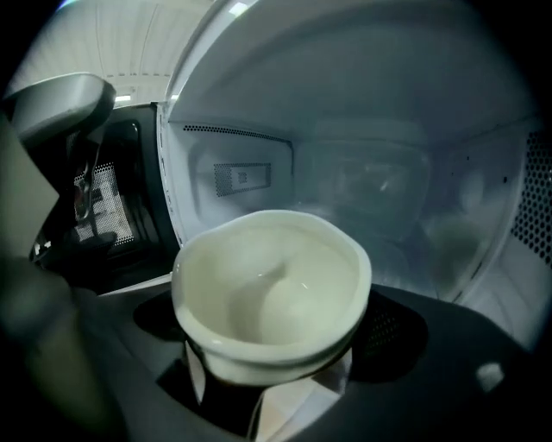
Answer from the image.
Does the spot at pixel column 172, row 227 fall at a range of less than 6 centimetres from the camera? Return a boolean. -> False
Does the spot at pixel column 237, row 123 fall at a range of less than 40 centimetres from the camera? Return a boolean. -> True
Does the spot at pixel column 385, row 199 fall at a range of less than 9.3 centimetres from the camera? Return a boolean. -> False
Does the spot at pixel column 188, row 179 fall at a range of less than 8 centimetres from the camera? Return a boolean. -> False
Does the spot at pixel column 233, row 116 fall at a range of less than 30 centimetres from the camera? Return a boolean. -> True
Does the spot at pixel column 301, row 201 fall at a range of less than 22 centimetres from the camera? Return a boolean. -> False
